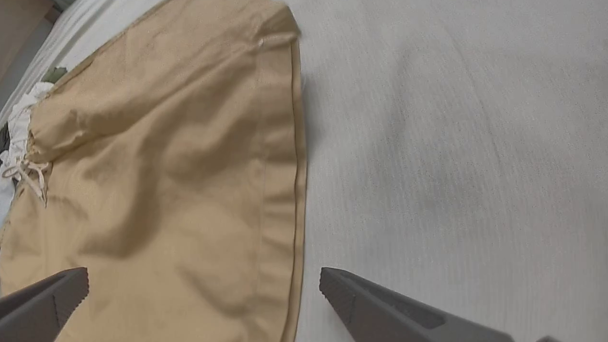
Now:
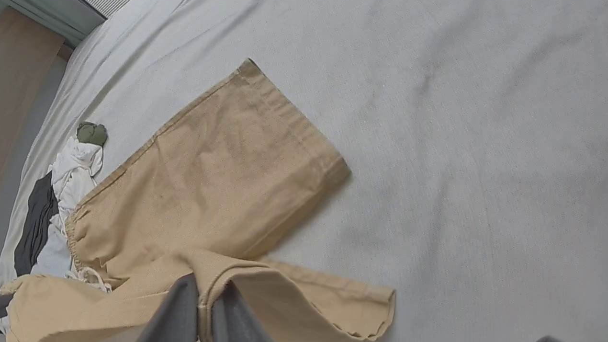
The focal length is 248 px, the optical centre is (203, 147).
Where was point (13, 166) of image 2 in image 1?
out of view
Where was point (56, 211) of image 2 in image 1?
[8, 147]
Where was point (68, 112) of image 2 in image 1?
[44, 64]
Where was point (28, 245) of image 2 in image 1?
out of view
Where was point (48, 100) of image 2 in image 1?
[31, 59]
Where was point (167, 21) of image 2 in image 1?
out of view
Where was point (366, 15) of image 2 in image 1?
out of view
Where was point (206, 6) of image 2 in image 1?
out of view
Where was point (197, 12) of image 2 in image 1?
out of view
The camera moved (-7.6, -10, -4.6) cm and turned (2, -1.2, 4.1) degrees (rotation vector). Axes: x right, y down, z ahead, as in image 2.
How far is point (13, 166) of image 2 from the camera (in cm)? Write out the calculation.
In image 1: out of view, so can't triangulate
Depth by eye: about 91.4 cm
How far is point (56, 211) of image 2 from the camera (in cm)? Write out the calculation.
In image 1: (8, 147)
Lens distortion: too large to triangulate
Depth by eye: about 51.3 cm
